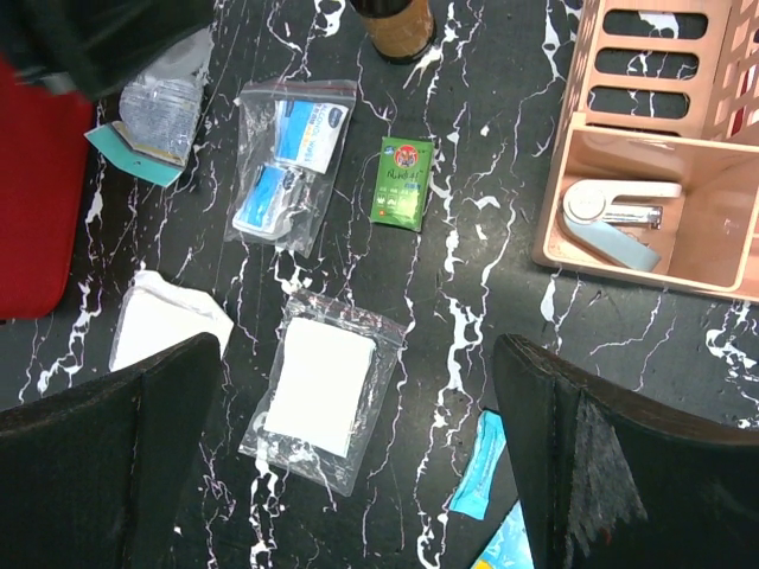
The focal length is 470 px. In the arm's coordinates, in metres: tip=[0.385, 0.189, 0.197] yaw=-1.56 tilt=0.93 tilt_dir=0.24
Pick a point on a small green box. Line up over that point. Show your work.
Small green box: pixel (404, 159)
Spot straight below the gripper: (438, 316)
Offset right in the picture: about -0.018 m
Offset up in the picture: about 0.103 m
Picture right, in the arm's axes = (cos(yaw), sin(yaw)) = (cos(-1.56), sin(-1.56)) = (0.011, -1.000)
Picture up, in the arm's axes = (-sin(yaw), cos(yaw)) = (1.000, 0.011)
Move = offset right * picture right + offset up * picture up = -0.018 * (0.011, -1.000) + 0.103 * (1.000, 0.011) = (0.103, 0.019) m
Target = tip + move = (0.385, 0.189) + (0.103, 0.019) = (0.488, 0.208) m
Length of the move = sqrt(0.103^2 + 0.019^2) = 0.105 m
Lined up to begin with (within 0.02 m)? 0.105 >= 0.02, so no
